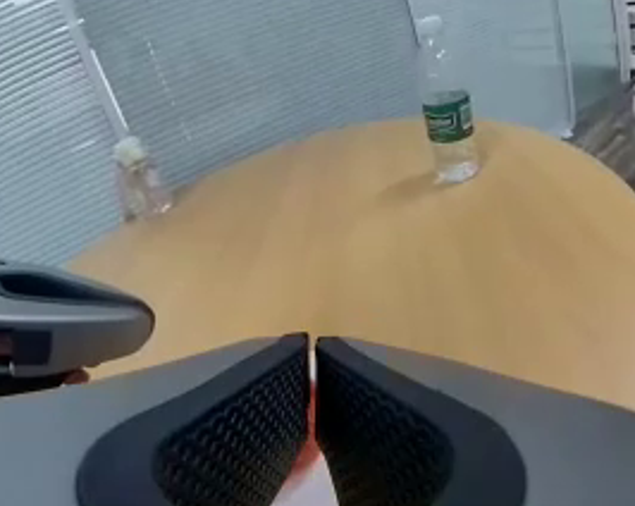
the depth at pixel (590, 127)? Depth: 181.3 centimeters.
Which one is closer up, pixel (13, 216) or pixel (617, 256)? pixel (617, 256)
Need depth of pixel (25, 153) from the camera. 78.6 centimeters from the camera.
